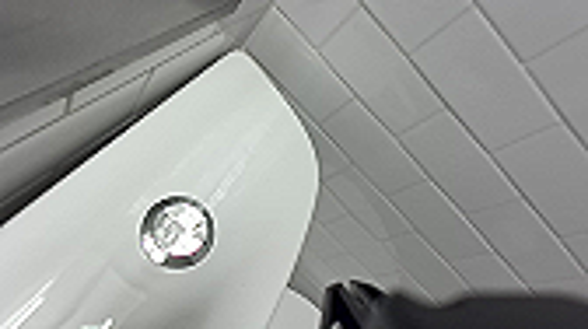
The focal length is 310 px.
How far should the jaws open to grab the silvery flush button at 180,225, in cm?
5.3

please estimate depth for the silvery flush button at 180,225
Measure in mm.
249

